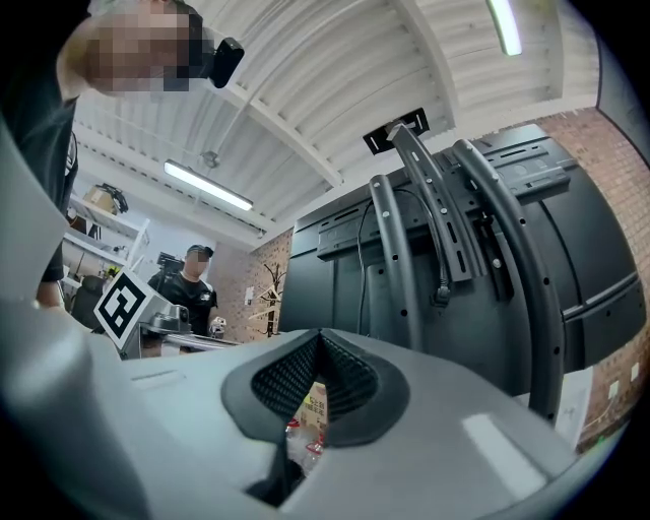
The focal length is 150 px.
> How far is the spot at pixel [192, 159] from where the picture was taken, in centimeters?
144 centimeters
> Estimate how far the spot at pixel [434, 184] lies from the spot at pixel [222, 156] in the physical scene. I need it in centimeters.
219 centimeters
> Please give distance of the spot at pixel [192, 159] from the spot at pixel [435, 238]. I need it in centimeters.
256 centimeters
